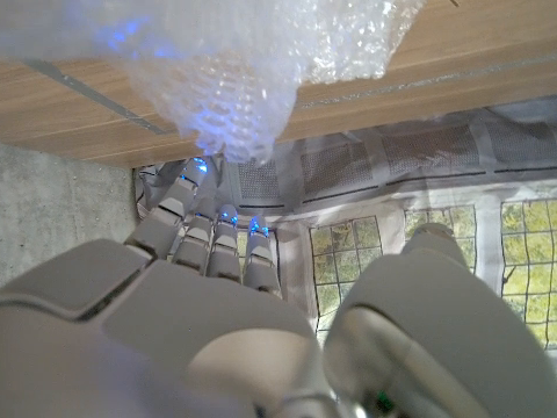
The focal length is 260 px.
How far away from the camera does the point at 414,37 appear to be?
30.2 cm

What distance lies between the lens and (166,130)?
442 mm

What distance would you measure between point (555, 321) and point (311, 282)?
1.922ft

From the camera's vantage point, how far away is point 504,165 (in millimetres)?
669

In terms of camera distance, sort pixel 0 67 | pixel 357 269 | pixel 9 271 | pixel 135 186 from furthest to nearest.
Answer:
pixel 135 186 > pixel 357 269 > pixel 9 271 > pixel 0 67

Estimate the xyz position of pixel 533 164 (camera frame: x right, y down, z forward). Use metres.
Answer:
(0.594, -0.096, 0.679)

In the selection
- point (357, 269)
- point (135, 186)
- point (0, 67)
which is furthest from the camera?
point (135, 186)

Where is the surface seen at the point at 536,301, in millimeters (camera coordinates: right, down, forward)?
(609, 205, 677)

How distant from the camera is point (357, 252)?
640mm

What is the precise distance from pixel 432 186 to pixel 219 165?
0.528 m

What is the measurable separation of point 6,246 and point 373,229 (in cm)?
70.5

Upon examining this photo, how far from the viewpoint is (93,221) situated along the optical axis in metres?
0.544

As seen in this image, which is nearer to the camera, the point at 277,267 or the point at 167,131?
the point at 167,131

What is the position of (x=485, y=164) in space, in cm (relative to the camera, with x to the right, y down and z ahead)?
(48.2, -9.6, 66.6)

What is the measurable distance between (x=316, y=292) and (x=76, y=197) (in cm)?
57.4

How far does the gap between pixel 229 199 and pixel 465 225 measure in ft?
1.888

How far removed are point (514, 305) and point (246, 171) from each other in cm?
72.3

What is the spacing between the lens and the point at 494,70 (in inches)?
17.79

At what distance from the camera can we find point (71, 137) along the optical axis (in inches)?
15.46

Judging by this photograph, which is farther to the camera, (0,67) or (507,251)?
(507,251)

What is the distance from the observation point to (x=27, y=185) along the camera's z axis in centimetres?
39.8

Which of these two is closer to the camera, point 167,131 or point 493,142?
point 167,131

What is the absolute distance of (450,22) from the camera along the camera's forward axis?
0.286 m
